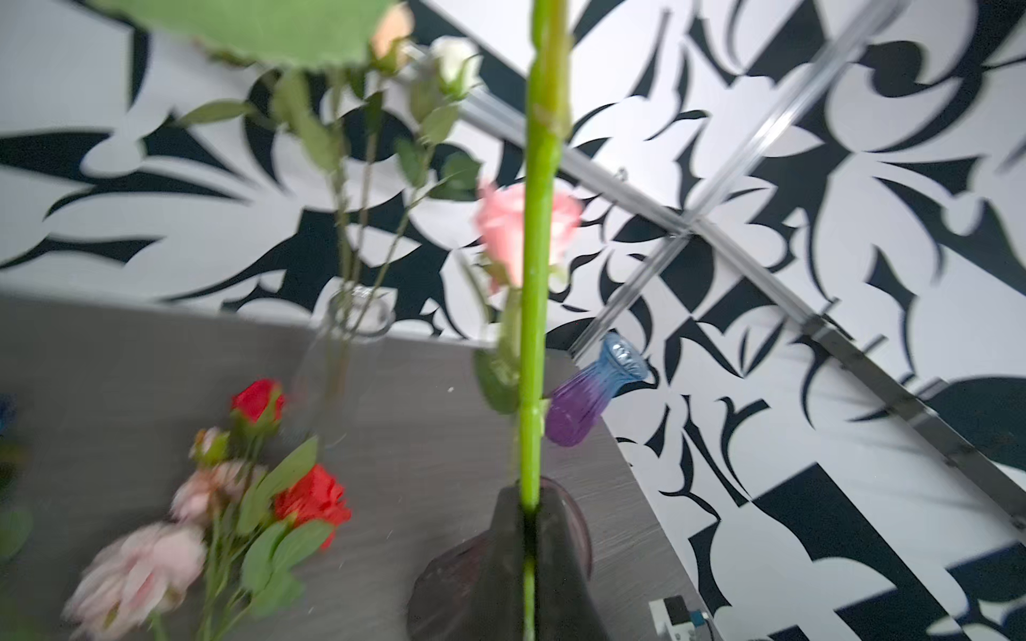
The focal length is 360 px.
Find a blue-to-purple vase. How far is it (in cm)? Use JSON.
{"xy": [582, 397], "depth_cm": 67.8}
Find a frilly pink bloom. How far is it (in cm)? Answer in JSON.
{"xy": [137, 579], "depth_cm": 28.0}
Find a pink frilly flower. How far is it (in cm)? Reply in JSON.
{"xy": [215, 479], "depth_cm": 34.4}
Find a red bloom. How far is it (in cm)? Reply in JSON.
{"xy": [311, 499], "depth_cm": 36.7}
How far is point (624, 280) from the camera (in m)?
0.918
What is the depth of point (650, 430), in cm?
84.5
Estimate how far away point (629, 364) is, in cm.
63.9
